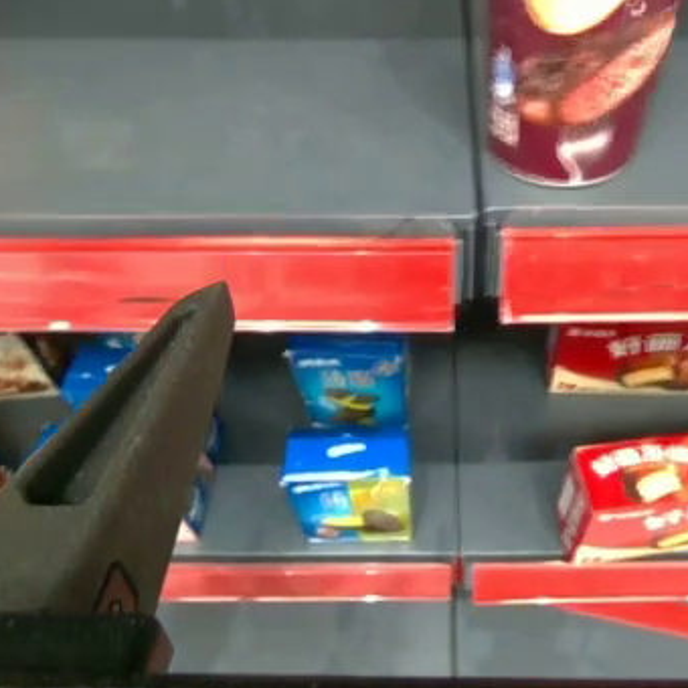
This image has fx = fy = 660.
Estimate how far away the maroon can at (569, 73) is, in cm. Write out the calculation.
Actual size ≈ 6.0 cm
Edge pixels: (491, 73), (657, 75)
Apparent size = √((657 - 491)² + (75 - 73)²) = 166 px
Distance from the camera = focal length · actual size / apparent size = 660 · 6.0 / 166 = 23.9 cm
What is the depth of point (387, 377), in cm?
57.6
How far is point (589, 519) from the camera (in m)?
0.50
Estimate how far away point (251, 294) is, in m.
0.27
